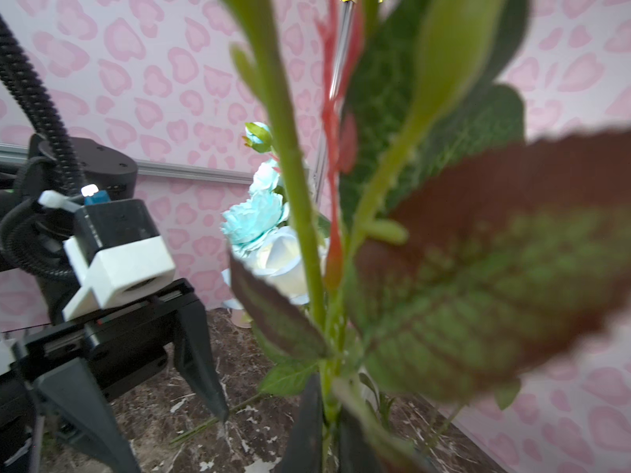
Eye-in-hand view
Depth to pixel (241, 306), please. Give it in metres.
0.091 metres
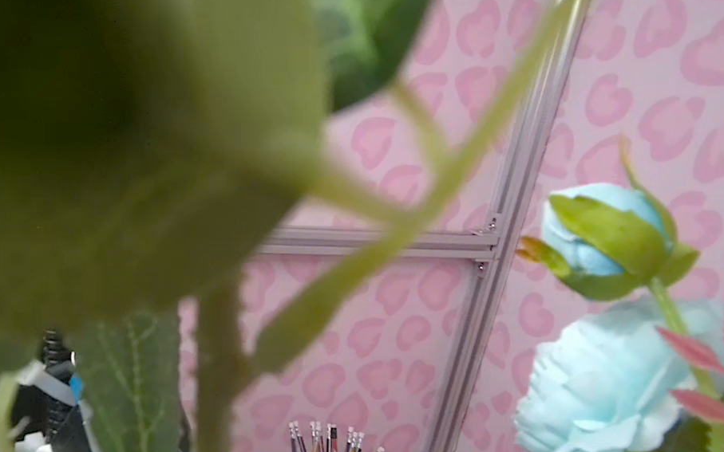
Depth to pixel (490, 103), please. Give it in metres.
0.832 metres
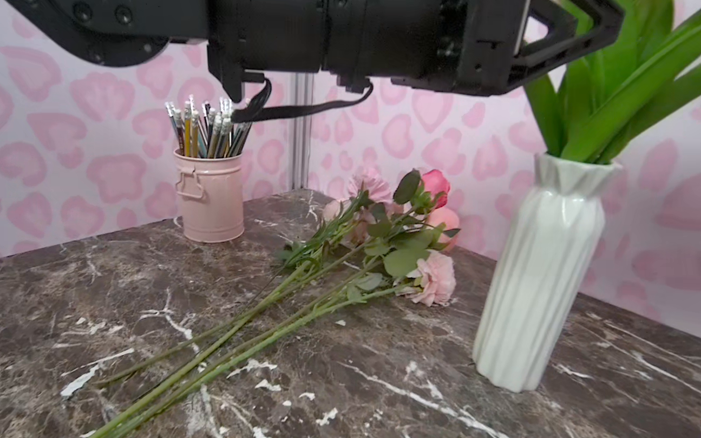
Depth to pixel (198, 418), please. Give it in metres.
0.250 metres
